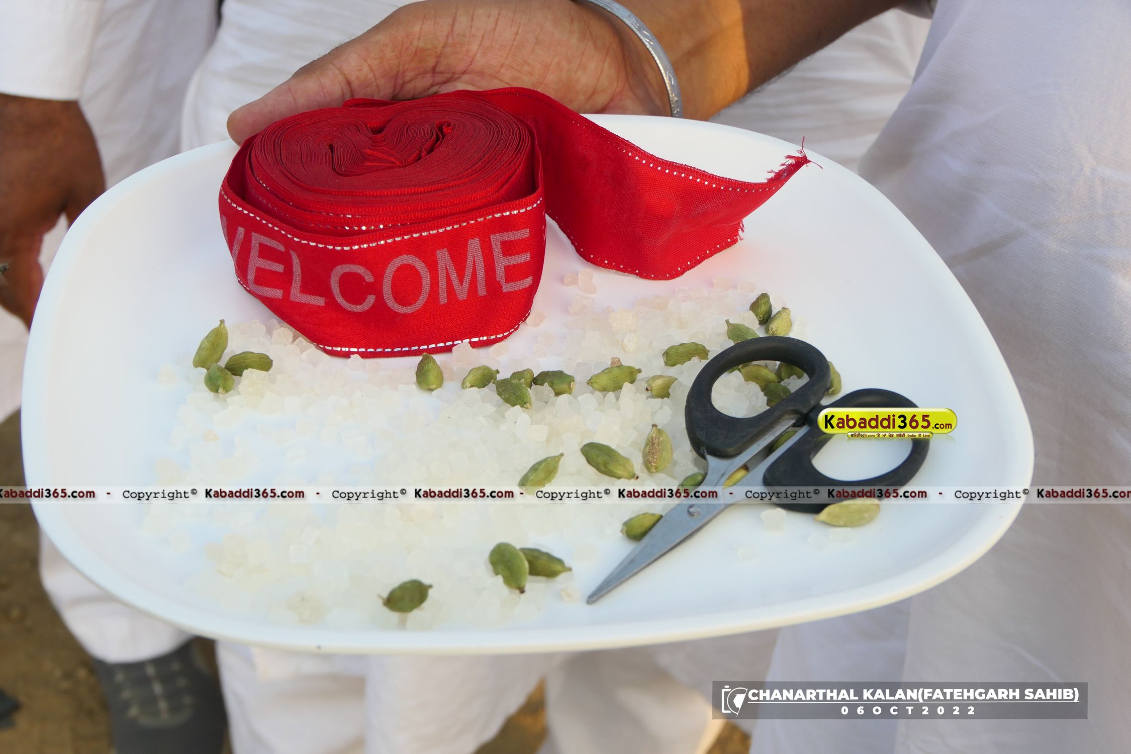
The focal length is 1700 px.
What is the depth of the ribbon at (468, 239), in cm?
57.2
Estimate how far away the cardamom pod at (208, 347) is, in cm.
53.4
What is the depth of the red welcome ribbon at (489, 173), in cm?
57.2
